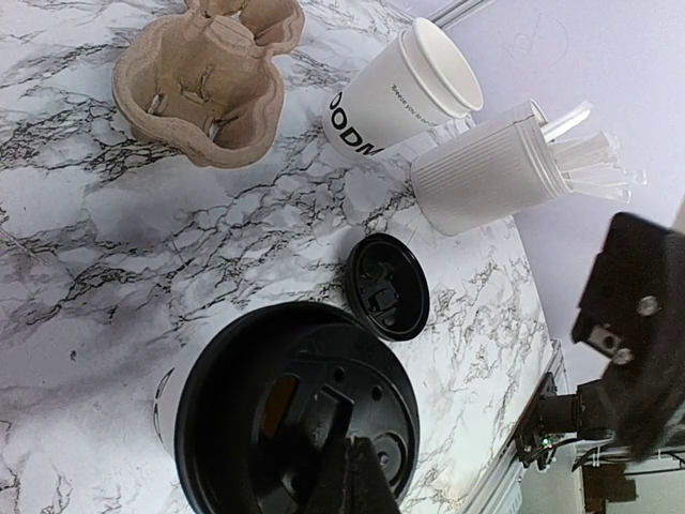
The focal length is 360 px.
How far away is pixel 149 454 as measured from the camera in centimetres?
15.3

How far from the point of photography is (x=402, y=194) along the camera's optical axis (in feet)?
1.22

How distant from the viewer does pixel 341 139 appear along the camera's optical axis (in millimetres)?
304

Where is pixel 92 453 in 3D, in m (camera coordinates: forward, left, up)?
(0.133, 0.129, -0.095)

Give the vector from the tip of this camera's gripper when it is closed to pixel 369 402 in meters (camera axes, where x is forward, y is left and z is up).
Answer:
(0.016, -0.006, 0.010)

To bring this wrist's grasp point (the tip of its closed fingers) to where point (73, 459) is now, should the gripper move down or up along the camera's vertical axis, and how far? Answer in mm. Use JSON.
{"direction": "down", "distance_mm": 44}

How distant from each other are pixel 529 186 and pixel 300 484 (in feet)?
1.06

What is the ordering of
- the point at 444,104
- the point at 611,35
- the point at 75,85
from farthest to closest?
1. the point at 611,35
2. the point at 444,104
3. the point at 75,85

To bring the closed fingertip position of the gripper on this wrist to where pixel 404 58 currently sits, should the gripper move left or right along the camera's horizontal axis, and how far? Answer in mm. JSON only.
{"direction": "right", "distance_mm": 39}

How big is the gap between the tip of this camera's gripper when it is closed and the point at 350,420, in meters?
0.01

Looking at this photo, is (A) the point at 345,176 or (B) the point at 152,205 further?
(A) the point at 345,176

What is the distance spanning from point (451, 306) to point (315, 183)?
19.9cm

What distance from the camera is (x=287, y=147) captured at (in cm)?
27.9

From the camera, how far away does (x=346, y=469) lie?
0.245 feet

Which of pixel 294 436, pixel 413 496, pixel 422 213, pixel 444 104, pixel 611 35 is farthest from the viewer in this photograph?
pixel 611 35

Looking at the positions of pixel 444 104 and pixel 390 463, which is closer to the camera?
pixel 390 463

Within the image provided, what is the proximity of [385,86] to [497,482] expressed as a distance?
0.45 m

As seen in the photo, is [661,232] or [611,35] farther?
[611,35]

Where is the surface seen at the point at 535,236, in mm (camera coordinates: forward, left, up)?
(629, -358, 54)

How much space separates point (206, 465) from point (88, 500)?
0.12 meters

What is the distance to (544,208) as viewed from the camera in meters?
0.61

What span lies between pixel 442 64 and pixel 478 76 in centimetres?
52.5

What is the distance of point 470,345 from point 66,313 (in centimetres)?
37.9

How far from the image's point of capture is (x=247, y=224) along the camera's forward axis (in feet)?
0.77

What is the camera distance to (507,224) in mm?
574

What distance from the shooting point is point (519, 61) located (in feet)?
1.93

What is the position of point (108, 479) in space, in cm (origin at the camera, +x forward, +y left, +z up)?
(13.3, 12.2, -10.9)
